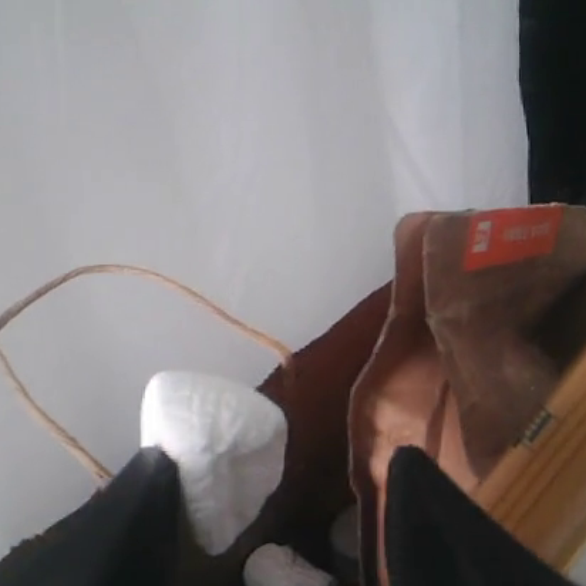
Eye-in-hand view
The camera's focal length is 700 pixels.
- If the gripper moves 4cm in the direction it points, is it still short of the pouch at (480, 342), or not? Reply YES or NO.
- YES.
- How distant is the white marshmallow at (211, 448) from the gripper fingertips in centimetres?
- Roughly 1.9cm.
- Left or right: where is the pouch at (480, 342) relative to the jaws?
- Right.
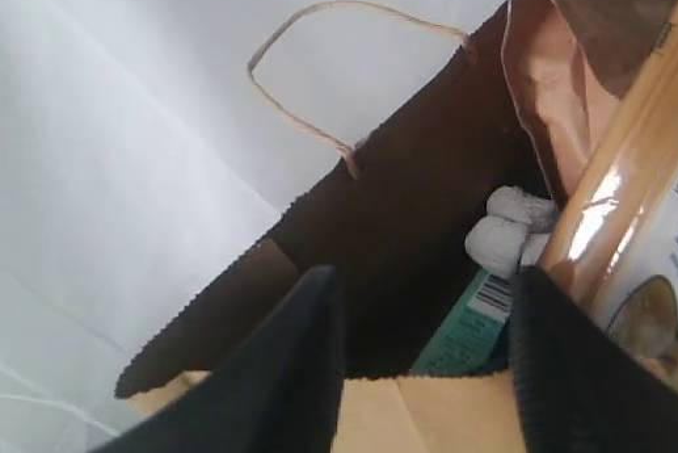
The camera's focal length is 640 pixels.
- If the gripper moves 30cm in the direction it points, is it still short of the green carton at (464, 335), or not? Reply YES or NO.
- NO.
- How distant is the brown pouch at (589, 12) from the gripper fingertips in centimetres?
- Roughly 11.5cm.
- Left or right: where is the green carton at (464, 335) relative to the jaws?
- Right.
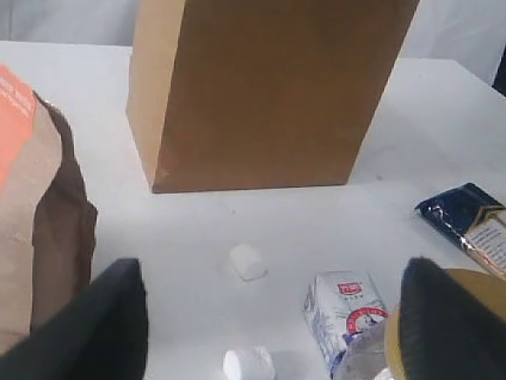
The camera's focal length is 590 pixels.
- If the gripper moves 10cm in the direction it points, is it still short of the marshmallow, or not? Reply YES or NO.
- YES.
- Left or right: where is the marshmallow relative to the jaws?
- Left.
